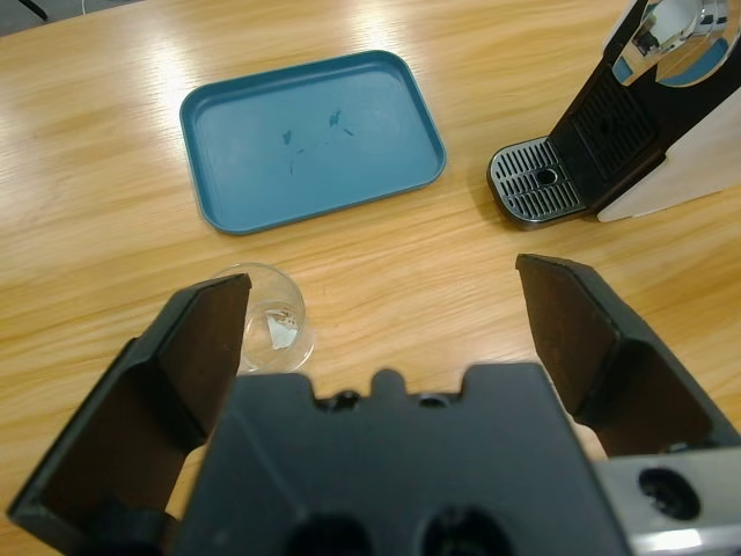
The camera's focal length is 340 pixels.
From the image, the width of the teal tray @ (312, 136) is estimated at 0.241 metres.
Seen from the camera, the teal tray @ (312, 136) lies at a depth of 0.347 metres.
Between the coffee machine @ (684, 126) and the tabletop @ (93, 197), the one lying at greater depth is the tabletop.
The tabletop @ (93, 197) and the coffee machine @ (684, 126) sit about 0.475 metres from each other.
